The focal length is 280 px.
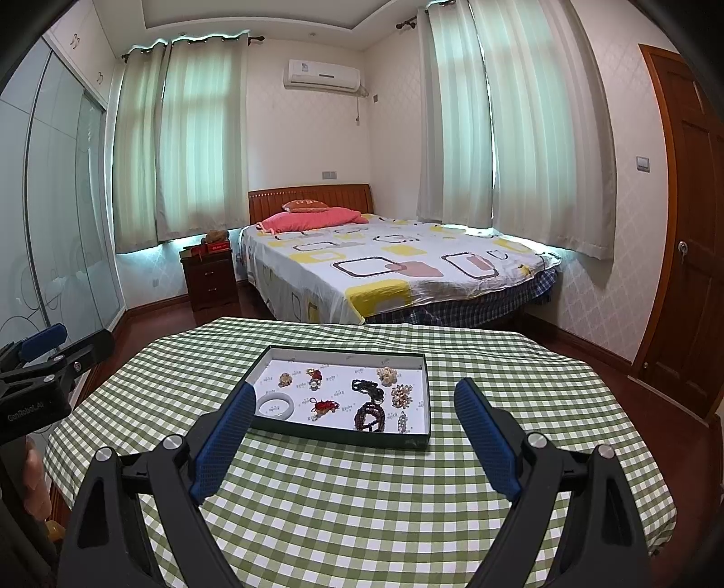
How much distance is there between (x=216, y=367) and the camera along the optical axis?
22.23 inches

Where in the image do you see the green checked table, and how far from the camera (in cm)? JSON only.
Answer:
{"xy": [362, 498], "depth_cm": 28.9}

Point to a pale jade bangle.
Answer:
(276,405)

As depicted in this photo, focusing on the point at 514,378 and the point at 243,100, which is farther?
the point at 243,100

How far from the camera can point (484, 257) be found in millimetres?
1233

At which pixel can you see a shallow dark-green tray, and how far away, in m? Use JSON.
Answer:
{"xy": [335, 436], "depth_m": 0.368}

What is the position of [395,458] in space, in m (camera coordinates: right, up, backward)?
(0.060, -0.207, -0.346)

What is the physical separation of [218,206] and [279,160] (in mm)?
778

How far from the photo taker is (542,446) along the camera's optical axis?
0.211 ft

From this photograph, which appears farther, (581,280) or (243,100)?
(243,100)

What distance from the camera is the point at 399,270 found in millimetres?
959

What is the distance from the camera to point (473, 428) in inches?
3.64

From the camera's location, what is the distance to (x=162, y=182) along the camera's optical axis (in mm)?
1797

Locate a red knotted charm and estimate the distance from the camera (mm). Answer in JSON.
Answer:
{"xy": [321, 406], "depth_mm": 445}

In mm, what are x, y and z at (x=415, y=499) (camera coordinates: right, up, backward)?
(78, -235, -281)

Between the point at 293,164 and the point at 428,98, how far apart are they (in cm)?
148.5

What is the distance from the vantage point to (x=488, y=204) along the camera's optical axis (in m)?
1.704

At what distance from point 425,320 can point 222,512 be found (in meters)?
0.789

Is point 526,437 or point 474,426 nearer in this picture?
point 526,437

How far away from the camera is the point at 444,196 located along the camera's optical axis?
194.5cm

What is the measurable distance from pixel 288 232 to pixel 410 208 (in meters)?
1.204
